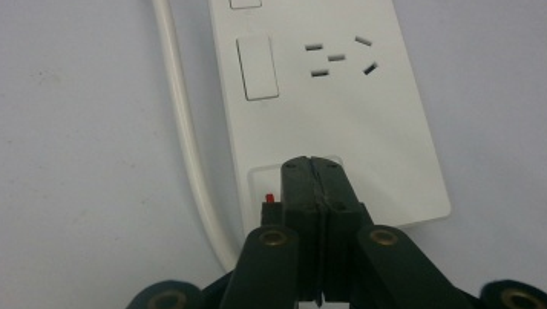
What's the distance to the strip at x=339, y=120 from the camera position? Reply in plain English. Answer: The depth is 0.139 meters.
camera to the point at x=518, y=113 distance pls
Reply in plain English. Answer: Roughly 0.176 meters from the viewpoint.
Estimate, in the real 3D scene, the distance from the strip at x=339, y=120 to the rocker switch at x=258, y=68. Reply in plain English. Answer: 0.041 meters
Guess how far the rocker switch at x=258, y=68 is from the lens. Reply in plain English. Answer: Roughly 0.142 meters from the viewpoint.
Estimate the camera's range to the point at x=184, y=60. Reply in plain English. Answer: It's about 0.168 meters away.
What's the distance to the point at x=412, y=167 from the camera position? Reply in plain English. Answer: 0.136 meters.
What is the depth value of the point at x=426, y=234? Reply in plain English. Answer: 0.155 meters.
